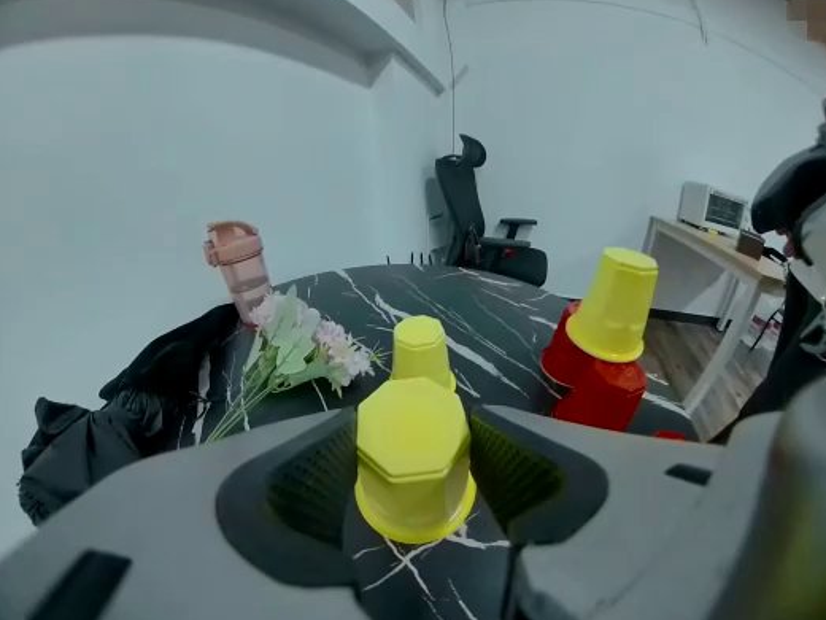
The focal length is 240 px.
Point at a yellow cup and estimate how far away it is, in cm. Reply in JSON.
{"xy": [421, 341], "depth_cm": 20.8}
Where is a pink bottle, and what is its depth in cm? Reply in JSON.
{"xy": [234, 247], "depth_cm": 33.0}
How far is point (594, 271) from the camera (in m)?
1.43
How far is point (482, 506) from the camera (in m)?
0.14
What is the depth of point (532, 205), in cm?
141.7
